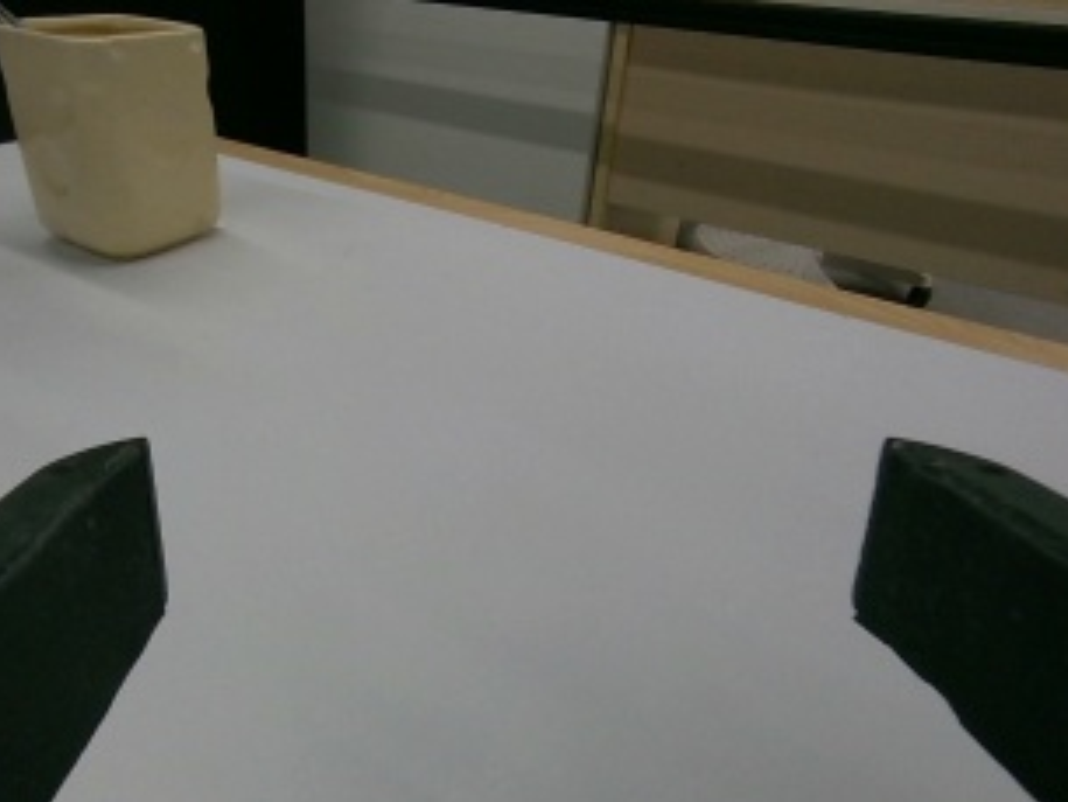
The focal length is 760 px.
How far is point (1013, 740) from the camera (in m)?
0.069
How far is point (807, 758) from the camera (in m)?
0.175
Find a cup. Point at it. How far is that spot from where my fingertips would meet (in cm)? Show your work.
Where the fingertips would meet: at (500, 464), depth: about 11.2 cm
Cup: at (103, 71), depth: about 35.3 cm
Forward = object depth - fingertip depth = 35.3 - 11.2 = 24.1 cm
Right of the fingertips: about -16.6 cm
Down from the fingertips: about -16.9 cm
Distance = sqrt(forward^2 + right^2 + down^2) = sqrt(24.1^2 + (-16.6)^2 + (-16.9)^2) = 33.8 cm
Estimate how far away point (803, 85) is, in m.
1.253
